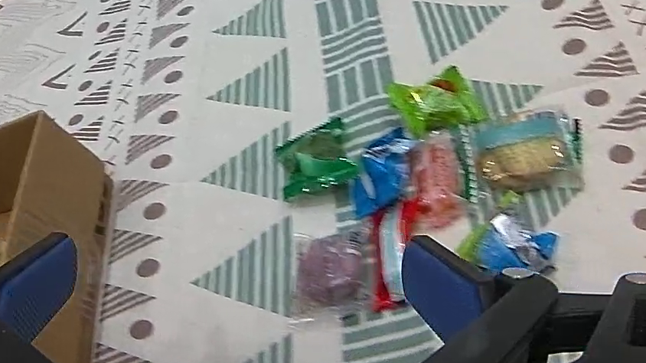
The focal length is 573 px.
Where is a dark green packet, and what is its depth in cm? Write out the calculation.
Pixel: (316, 160)
Edge pixels: (285, 170), (346, 151)
Apparent span = √((346 − 285)² + (170 − 151)²) = 64 px
Actual span ≈ 4.2 cm
Distance = focal length × actual span / apparent span = 573 × 4.2 / 64 = 37.6 cm
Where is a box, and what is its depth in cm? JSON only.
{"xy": [61, 179], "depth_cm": 39.4}
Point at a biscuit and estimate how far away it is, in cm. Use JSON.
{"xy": [527, 156], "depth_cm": 30.8}
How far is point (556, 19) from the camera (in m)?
0.375
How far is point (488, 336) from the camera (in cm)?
7.0
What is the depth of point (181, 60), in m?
0.530
